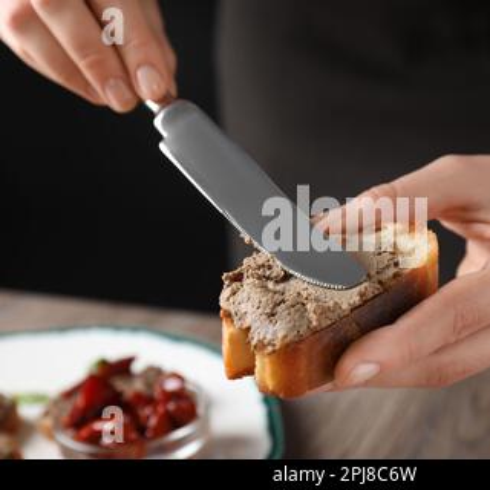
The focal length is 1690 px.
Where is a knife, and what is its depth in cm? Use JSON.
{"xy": [244, 192], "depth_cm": 66.2}
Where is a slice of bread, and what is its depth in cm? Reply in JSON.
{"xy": [305, 329], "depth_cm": 64.8}
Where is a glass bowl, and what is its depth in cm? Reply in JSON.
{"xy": [146, 449], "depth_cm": 78.8}
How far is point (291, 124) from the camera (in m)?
1.04
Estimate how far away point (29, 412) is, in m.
0.85
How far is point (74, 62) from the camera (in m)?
0.78
